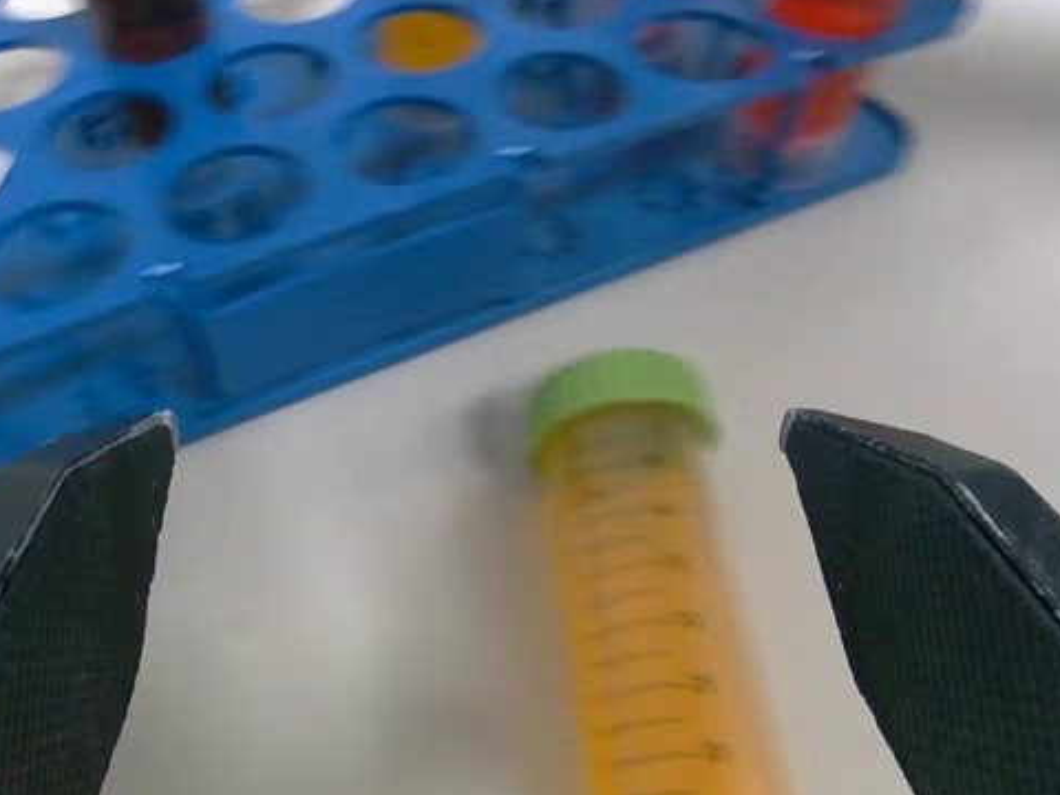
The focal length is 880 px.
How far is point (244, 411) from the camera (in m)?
0.19
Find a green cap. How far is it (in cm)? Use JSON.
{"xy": [612, 378], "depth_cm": 15.4}
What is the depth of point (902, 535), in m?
0.08
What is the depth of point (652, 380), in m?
0.15
